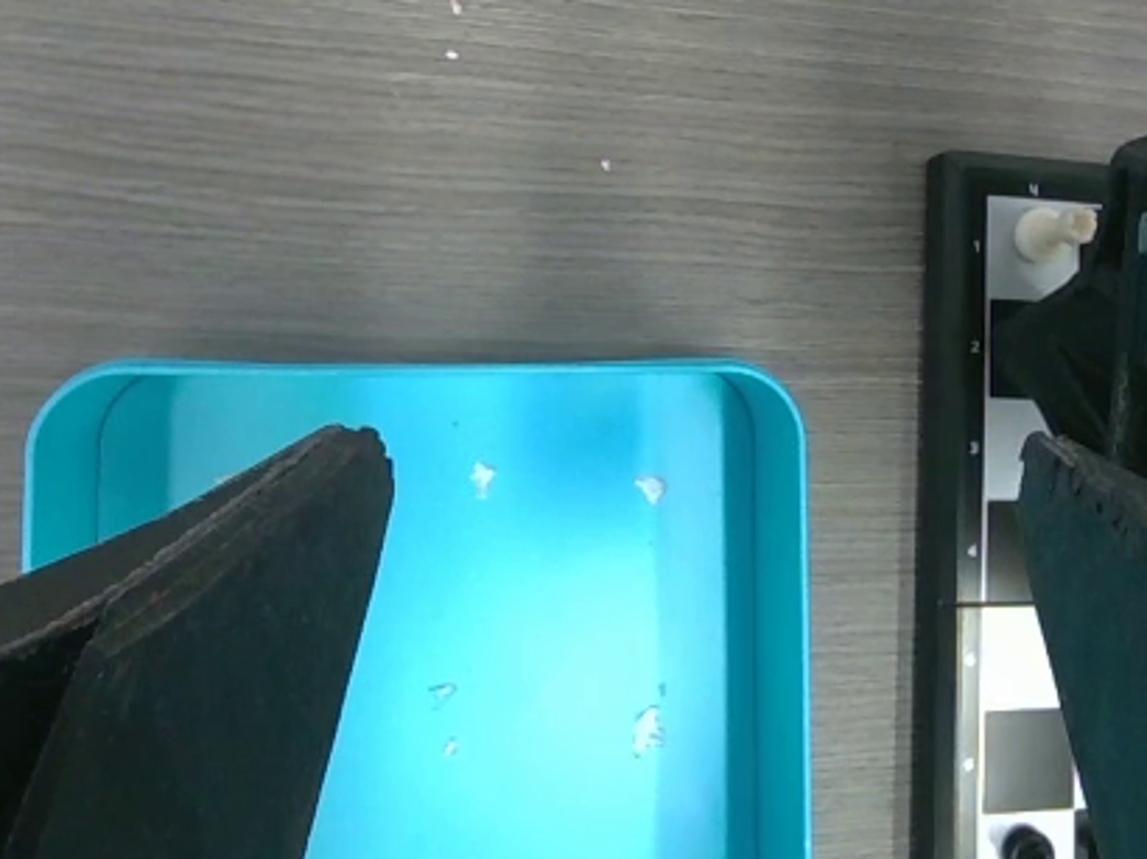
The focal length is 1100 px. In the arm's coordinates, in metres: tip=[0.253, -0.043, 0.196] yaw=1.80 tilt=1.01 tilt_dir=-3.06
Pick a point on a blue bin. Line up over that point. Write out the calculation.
Blue bin: pixel (563, 807)
Spot straight below the gripper: (561, 454)
Gap right in the image ≈ 0.002 m
Gap up in the image ≈ -0.103 m
Image right, in the arm's axes = (cos(yaw), sin(yaw)) = (cos(1.80), sin(1.80)) = (-0.227, 0.974)
Image up, in the arm's axes = (-sin(yaw), cos(yaw)) = (-0.974, -0.227)
Move = gap right * image right + gap up * image up = 0.002 * (-0.227, 0.974) + (-0.103) * (-0.974, -0.227) = (0.100, 0.025) m
Goal = tip + move = (0.253, -0.043) + (0.100, 0.025) = (0.353, -0.018) m
Length of the move = sqrt(0.100^2 + 0.025^2) = 0.103 m
Already lined up (within 0.02 m)? 0.103 >= 0.02, so no
